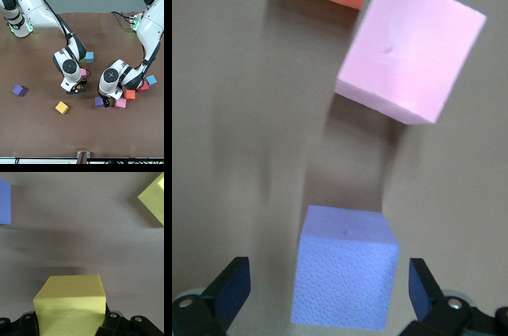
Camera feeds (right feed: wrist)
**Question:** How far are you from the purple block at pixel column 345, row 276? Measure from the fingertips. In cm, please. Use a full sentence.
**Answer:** The purple block at pixel column 345, row 276 is located 1.0 centimetres from the end effector's fingertips.

